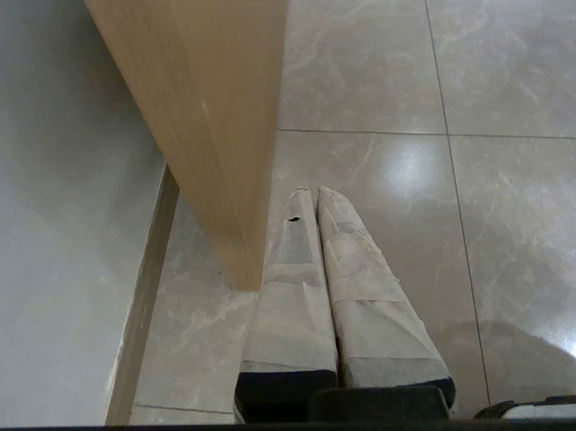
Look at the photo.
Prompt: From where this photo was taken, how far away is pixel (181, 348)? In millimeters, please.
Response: approx. 710mm

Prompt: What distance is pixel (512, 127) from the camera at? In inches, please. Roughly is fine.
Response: approx. 37in

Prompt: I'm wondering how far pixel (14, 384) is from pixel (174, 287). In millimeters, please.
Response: approx. 365mm

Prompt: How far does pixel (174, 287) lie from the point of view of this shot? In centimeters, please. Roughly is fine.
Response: approx. 77cm

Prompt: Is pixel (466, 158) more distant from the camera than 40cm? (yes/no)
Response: yes

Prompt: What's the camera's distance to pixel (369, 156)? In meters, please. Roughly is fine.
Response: approx. 0.91m

